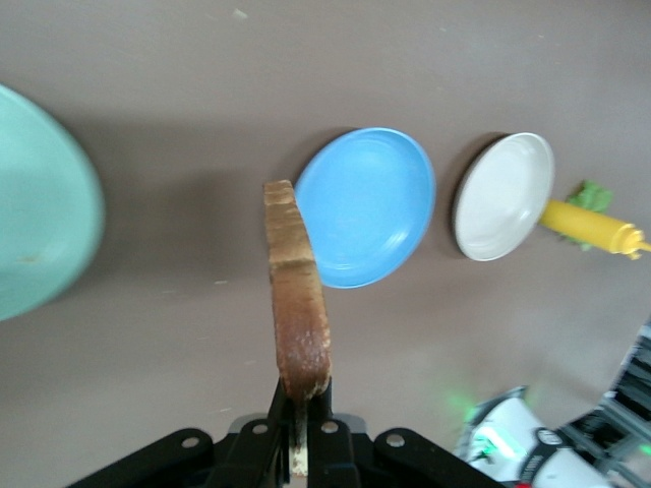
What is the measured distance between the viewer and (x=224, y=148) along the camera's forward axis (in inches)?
15.09

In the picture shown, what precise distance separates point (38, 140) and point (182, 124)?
4.35 inches

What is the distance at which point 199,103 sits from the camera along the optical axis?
0.356 m

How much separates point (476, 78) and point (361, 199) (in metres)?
0.217

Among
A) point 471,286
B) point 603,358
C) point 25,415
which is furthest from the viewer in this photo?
point 603,358

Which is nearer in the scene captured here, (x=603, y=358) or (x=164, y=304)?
(x=164, y=304)

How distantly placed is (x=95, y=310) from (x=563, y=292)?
88.7 cm

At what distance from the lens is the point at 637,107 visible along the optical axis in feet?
2.304

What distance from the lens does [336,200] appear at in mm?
459

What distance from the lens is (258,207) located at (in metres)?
0.426

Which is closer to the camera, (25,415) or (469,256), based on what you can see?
(25,415)

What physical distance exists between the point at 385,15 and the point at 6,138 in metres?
0.358

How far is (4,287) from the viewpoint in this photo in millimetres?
331

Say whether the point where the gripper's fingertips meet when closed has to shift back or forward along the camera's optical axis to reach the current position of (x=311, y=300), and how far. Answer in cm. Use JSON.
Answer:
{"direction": "back", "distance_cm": 3.0}

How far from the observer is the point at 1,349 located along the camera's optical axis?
1.173 feet

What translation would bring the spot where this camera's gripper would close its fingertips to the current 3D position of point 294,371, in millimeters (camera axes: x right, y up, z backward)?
(-1, 22, 36)

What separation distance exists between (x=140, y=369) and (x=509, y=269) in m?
0.617

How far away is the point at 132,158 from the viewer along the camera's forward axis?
0.347m

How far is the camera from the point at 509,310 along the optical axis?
0.779 m

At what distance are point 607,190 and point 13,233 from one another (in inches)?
36.78

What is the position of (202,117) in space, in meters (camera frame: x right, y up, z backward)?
(-0.116, 0.121, -0.362)

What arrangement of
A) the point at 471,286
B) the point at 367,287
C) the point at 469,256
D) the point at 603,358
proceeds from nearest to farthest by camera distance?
the point at 367,287 < the point at 469,256 < the point at 471,286 < the point at 603,358

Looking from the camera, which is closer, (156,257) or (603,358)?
(156,257)

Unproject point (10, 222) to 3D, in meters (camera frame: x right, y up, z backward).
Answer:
(-0.258, 0.021, -0.317)

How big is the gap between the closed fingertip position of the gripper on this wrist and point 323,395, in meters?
0.027

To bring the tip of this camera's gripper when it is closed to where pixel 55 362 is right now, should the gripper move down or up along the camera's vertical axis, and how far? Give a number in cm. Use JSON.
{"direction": "down", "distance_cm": 5.1}

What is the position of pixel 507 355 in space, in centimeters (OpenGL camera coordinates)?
(38.8, -23.3, -85.4)
